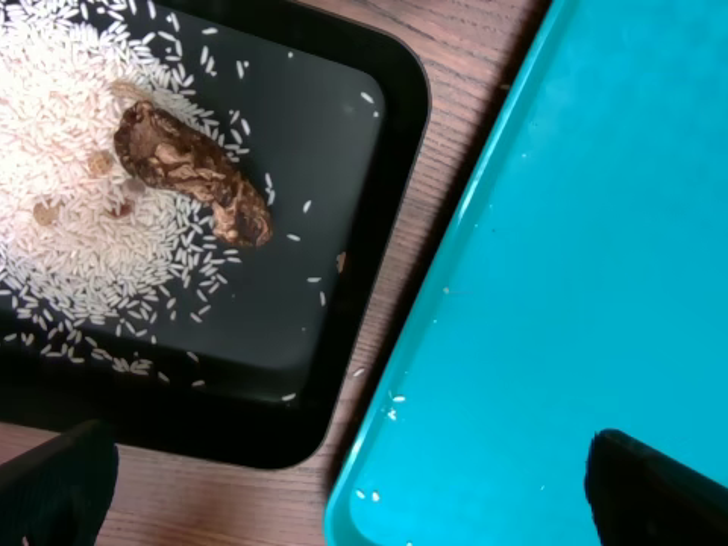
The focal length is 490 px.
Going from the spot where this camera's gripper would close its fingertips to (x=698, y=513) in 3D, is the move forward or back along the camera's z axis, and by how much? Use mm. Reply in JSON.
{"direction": "back", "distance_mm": 28}

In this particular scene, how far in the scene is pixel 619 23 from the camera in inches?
8.46

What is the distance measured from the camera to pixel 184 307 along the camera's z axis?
0.230 meters

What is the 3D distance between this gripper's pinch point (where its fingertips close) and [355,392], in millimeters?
165

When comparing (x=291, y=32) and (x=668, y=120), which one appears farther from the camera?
(x=668, y=120)

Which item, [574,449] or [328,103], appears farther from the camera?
[574,449]

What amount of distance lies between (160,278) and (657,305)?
25.0 cm

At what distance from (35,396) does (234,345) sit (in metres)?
0.093

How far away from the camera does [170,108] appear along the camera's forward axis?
8.03 inches

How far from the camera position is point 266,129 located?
0.211 metres

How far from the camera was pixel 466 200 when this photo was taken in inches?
8.64

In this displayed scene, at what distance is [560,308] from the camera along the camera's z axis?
253 mm

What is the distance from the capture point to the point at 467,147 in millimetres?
226

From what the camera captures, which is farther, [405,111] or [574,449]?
[574,449]

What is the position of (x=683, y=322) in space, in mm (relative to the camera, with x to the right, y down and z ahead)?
(170, 26, 264)

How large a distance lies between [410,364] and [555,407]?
0.287 ft

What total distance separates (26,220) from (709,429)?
1.224 ft

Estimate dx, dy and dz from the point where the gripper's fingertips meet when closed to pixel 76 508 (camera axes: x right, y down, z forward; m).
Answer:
(-0.046, 0.006, -0.014)

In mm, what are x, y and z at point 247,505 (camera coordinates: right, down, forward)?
(-65, 130, 272)

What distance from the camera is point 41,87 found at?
7.59 inches

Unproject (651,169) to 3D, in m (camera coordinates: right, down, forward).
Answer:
(0.137, -0.050, 0.236)

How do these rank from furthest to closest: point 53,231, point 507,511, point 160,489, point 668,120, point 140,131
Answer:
1. point 507,511
2. point 160,489
3. point 668,120
4. point 53,231
5. point 140,131

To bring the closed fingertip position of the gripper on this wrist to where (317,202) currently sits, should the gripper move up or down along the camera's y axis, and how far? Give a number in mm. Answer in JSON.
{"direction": "up", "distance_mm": 66}

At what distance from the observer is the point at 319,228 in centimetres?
22.6

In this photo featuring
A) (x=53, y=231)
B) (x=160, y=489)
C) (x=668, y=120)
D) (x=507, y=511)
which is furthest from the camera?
(x=507, y=511)

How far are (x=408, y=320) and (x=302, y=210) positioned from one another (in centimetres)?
7.2
